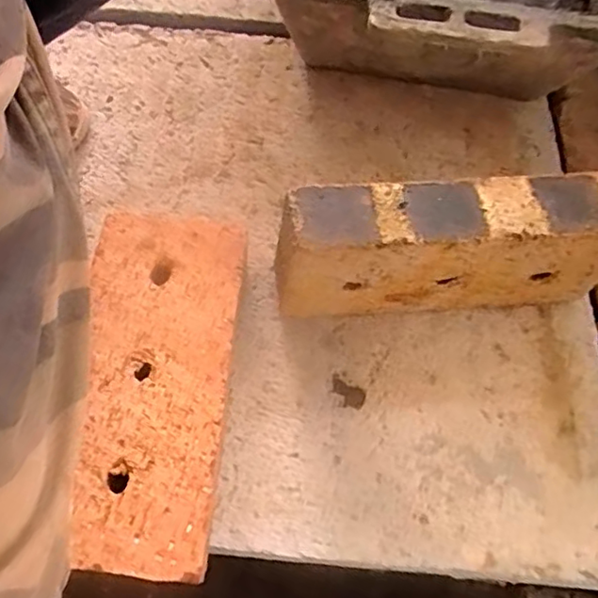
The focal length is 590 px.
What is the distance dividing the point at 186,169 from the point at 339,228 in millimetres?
202

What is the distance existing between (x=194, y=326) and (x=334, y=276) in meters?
0.102

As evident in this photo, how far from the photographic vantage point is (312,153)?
0.542m

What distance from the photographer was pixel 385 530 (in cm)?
40.9

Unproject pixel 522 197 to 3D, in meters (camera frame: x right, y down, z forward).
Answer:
(0.147, -0.070, 0.402)

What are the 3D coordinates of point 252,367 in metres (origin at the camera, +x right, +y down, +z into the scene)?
(-0.036, 0.050, 0.447)

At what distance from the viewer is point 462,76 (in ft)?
1.846

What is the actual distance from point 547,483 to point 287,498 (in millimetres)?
177

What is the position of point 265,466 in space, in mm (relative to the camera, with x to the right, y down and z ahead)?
(-25, 113, 418)

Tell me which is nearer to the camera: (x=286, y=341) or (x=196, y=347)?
(x=196, y=347)

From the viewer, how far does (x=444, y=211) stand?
392mm

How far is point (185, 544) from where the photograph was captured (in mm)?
344

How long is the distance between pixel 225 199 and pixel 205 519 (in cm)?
26.9

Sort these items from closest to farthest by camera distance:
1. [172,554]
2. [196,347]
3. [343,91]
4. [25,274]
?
[25,274] < [172,554] < [196,347] < [343,91]

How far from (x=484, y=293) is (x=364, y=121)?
0.212 meters

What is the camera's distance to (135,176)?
0.515m

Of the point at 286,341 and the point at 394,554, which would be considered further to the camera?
the point at 286,341

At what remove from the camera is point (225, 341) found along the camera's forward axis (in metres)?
0.397

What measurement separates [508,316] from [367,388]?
0.432 ft

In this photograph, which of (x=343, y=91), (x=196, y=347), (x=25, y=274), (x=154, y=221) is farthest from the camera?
(x=343, y=91)

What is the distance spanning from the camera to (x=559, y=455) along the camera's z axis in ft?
1.450

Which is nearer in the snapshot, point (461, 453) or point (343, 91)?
point (461, 453)

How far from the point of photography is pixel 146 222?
43.1 cm
